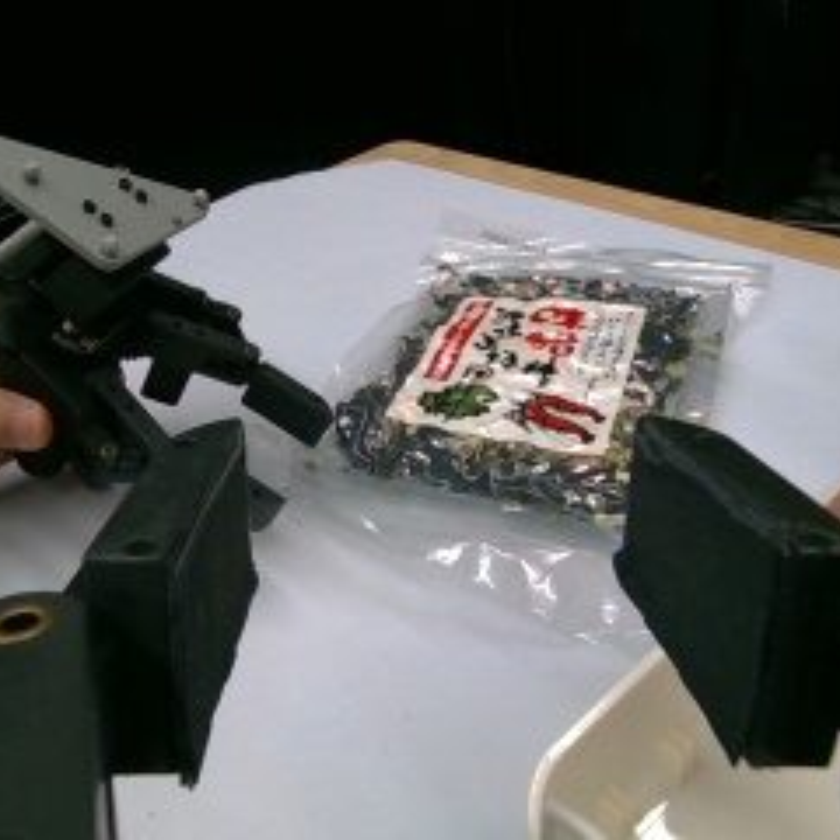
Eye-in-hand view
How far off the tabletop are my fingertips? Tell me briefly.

The tips are 15.3 centimeters up.

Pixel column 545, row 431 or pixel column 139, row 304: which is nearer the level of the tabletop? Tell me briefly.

It's pixel column 545, row 431.

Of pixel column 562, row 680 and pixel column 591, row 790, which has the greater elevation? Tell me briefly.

It's pixel column 591, row 790.

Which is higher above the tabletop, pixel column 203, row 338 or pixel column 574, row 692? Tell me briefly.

Pixel column 203, row 338 is higher.

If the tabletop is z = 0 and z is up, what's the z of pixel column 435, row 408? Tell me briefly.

It's 1.9 centimeters up.

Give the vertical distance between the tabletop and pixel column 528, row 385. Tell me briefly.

Its height is 1.6 centimeters.

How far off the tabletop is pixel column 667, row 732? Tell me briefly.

It's 2.7 centimeters up.

